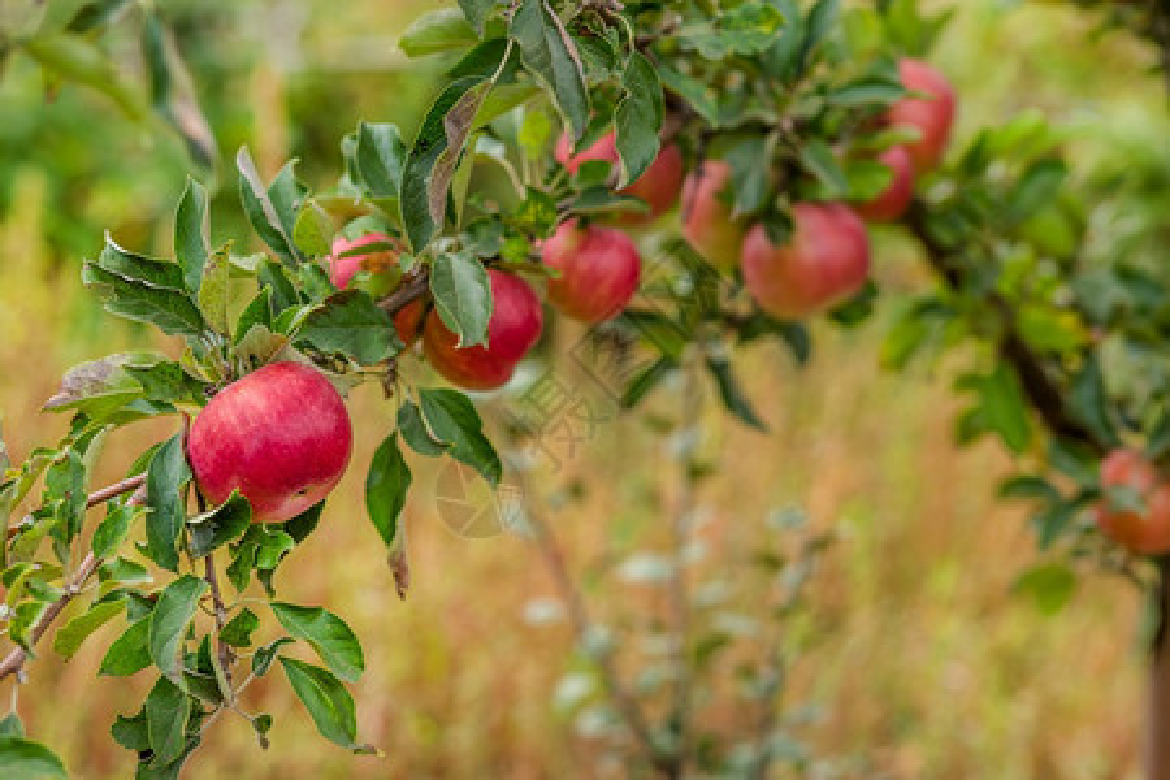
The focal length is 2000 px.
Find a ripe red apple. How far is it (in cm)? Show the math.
Location: (271, 443)
Opposite edges: (196, 479), (344, 406)
Size in pixels = √((344 - 196)² + (479 - 406)²) = 165 px
Real size ≈ 7.4 cm
Distance = focal length × real size / size in pixels = 2000 × 7.4 / 165 = 89.7 cm
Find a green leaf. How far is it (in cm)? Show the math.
Location: (438, 157)
Opposite edges: (412, 245), (471, 76)
Size in pixels = √((471 - 412)² + (245 - 76)²) = 179 px
Real size ≈ 7.8 cm
Distance = focal length × real size / size in pixels = 2000 × 7.8 / 179 = 87.2 cm
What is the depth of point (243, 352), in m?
0.91
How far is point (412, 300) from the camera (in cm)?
97.8
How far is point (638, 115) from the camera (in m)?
0.90
